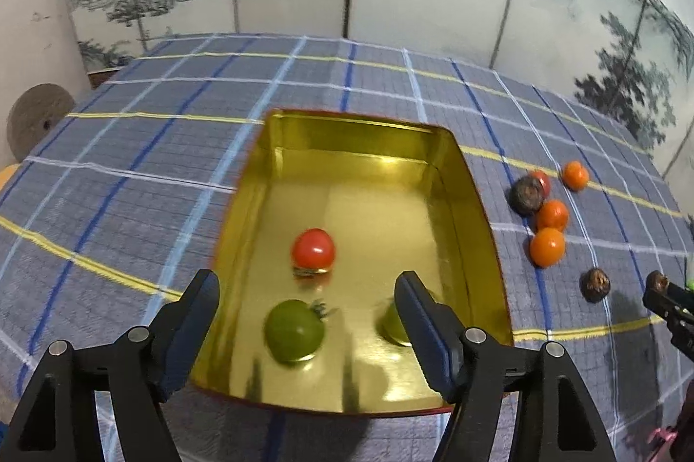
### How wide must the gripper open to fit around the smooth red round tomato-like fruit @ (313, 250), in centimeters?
2.9 cm

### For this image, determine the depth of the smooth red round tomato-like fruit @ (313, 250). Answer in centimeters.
19.4 cm

